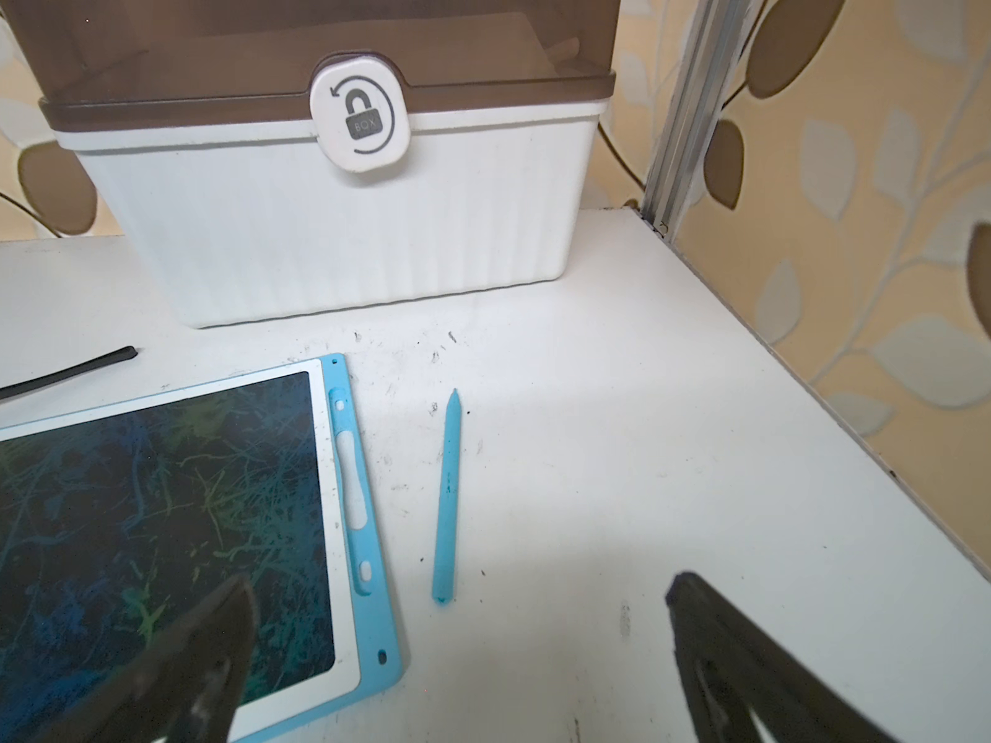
1. How far does the hand need to go straight ahead to be even with the blue stylus? (in meters)
0.083 m
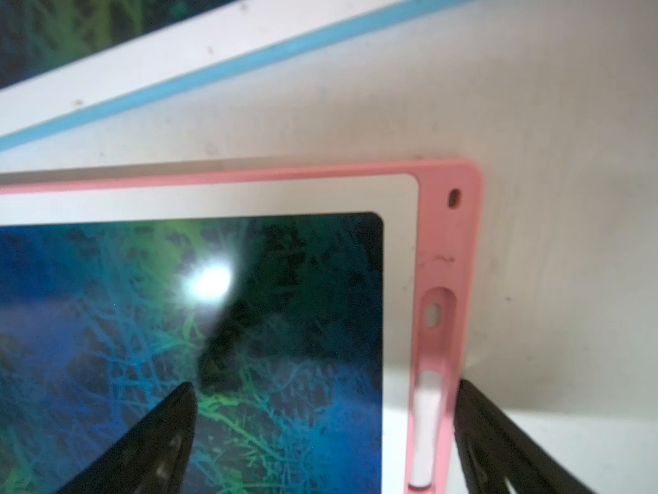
2. How far does the hand need to go straight ahead to be even with the pink-framed tablet? (in meters)
0.005 m
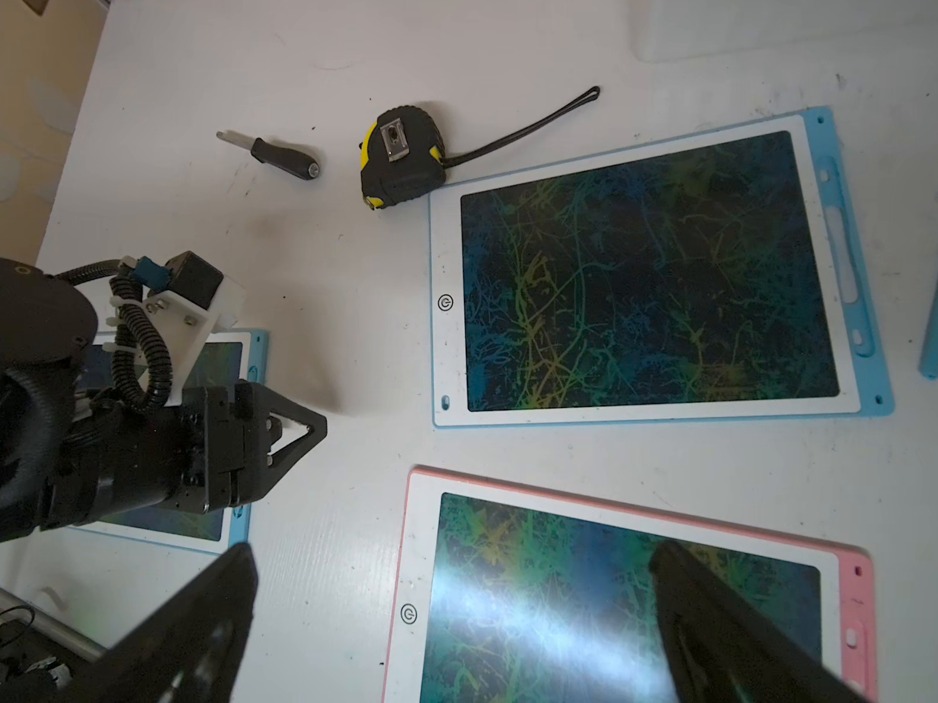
3. How far does the hand need to go straight ahead to be even with the pink-framed tablet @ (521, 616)? (in meters)
0.101 m
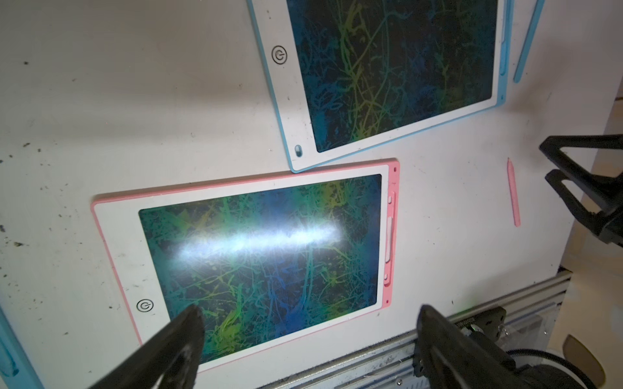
4. How far does the hand need to go straight ahead to be even with the blue stylus @ (529, 43)? (in meters)
0.259 m
